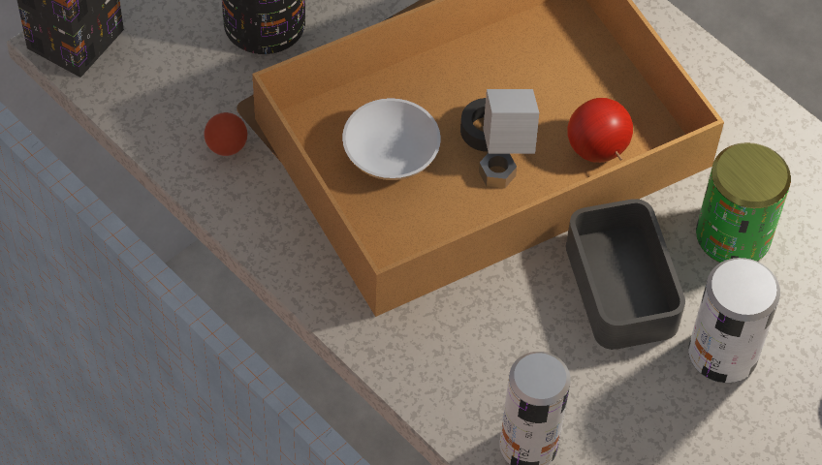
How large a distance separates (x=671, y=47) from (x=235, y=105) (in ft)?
1.494

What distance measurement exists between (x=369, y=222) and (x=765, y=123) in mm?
420

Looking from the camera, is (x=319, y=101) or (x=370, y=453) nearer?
(x=319, y=101)

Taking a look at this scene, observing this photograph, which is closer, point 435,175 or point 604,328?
point 604,328

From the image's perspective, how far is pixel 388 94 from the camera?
208.0 cm

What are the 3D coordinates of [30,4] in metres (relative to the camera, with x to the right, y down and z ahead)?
(-0.376, -0.226, 2.027)

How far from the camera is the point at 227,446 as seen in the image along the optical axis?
151.9cm

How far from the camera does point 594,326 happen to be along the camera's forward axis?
1.926 meters

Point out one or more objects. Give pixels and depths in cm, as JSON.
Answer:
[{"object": "block", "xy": [511, 121], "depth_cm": 197.8}]

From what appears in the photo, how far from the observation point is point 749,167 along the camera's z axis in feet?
6.274

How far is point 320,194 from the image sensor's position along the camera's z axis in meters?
1.945

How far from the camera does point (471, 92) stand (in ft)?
6.837

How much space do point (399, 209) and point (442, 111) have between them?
0.127m

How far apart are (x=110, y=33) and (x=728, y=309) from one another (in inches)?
27.81

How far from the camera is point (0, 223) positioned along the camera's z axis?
1.639 m

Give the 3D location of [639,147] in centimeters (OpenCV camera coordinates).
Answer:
(22.8, -8.5, 205.2)

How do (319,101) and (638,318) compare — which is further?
(319,101)

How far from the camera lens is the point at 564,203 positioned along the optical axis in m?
1.951
